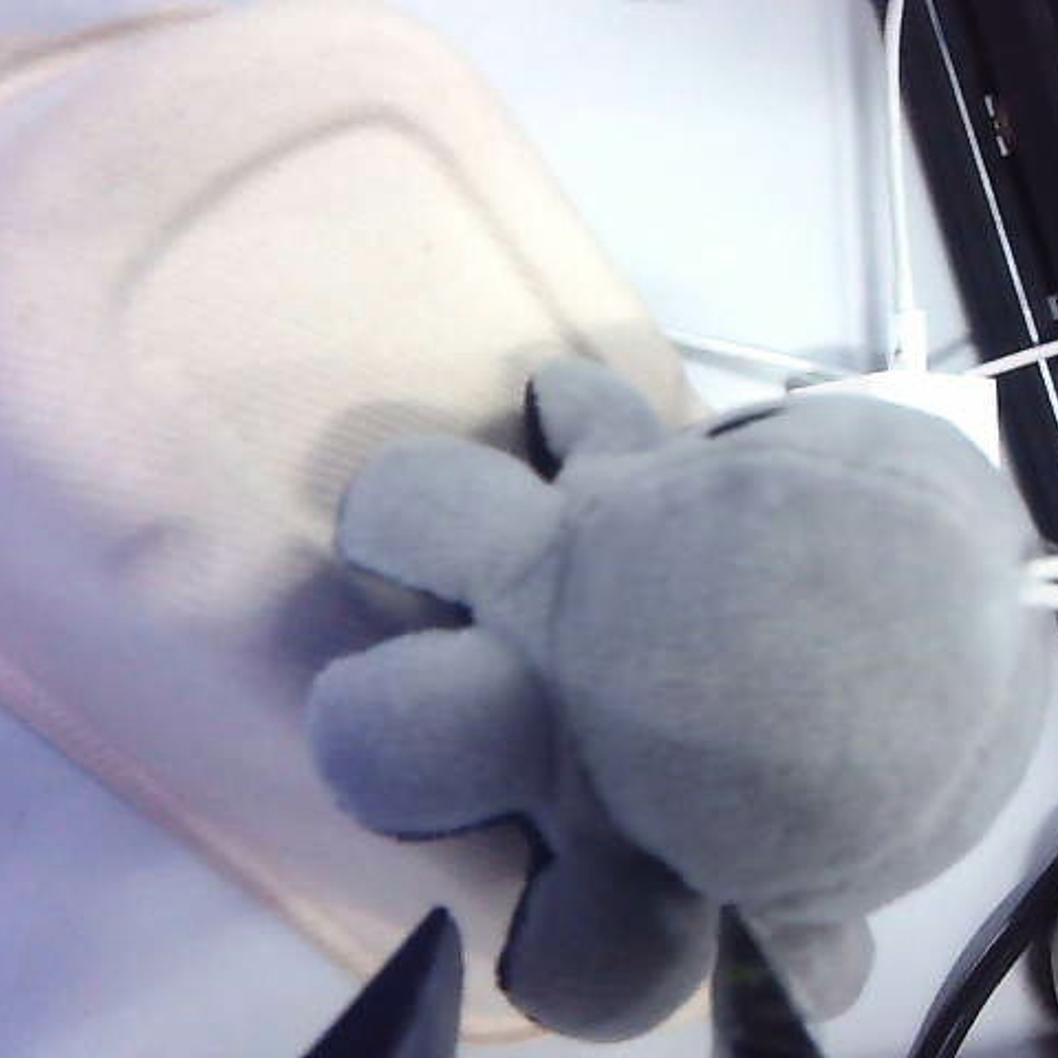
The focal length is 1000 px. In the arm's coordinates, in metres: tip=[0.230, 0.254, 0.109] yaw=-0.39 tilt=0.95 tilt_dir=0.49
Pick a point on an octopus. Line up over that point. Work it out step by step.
Octopus: pixel (774, 662)
Where the gripper would land: (568, 910)
Gap right in the picture ≈ 0.008 m
Gap up in the picture ≈ 0.024 m
Picture right, in the arm's axes = (cos(yaw), sin(yaw)) = (cos(-0.39), sin(-0.39)) = (0.925, -0.380)
Picture up, in the arm's axes = (-sin(yaw), cos(yaw)) = (0.380, 0.925)
Move = gap right × picture right + gap up × picture up = 0.008 × (0.925, -0.380) + 0.024 × (0.380, 0.925) = (0.017, 0.019) m
Goal = tip + move = (0.230, 0.254) + (0.017, 0.019) = (0.247, 0.273) m
Length of the move = √(0.017² + 0.019²) = 0.025 m
Already lined up (within 0.02 m)? 0.025 ≥ 0.02, so no
